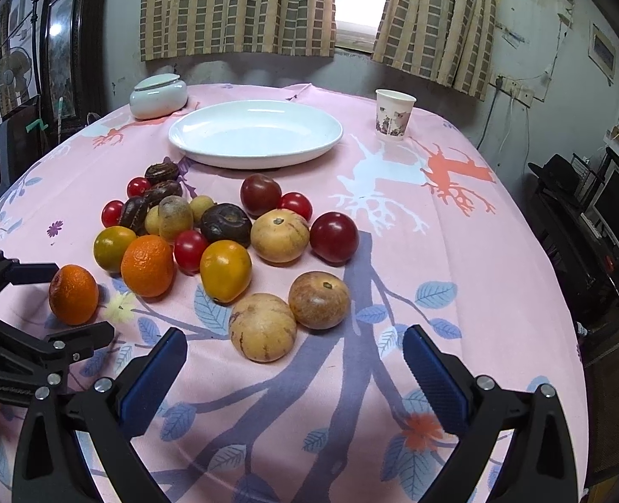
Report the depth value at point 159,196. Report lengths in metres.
0.221 metres

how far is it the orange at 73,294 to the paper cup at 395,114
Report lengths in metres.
0.479 metres

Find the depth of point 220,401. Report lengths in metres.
0.129 metres

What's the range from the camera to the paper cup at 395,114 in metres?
0.380 metres

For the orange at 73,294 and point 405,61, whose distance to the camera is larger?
point 405,61

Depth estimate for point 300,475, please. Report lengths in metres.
0.103 metres

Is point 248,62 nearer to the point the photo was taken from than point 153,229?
no

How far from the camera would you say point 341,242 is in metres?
0.196 metres

